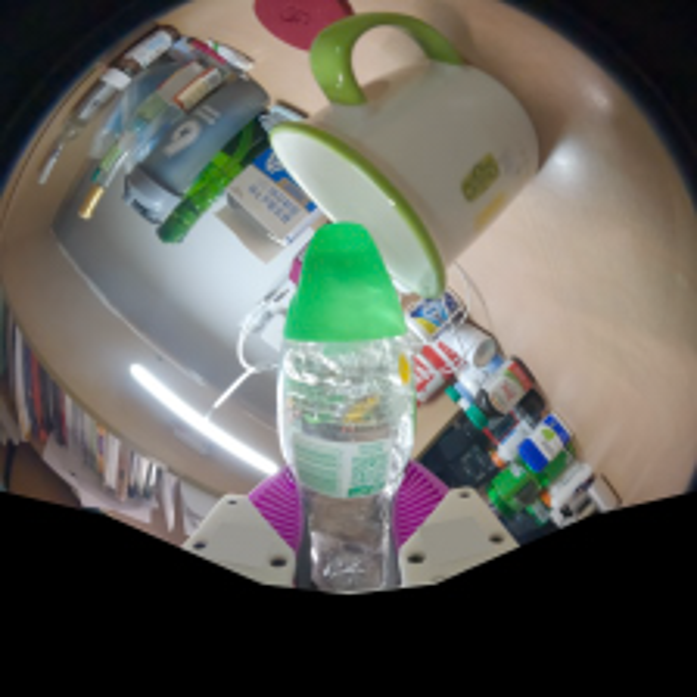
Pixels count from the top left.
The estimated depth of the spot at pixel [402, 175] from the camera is 6.3 centimetres.
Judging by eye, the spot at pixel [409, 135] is 6.0 centimetres from the camera.
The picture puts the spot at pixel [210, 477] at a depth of 33.3 centimetres.
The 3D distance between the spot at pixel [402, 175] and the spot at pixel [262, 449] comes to 55.5 centimetres.
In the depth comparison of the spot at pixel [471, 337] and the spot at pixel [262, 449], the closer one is the spot at pixel [471, 337].
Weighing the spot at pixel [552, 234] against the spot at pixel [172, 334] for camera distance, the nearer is the spot at pixel [552, 234].
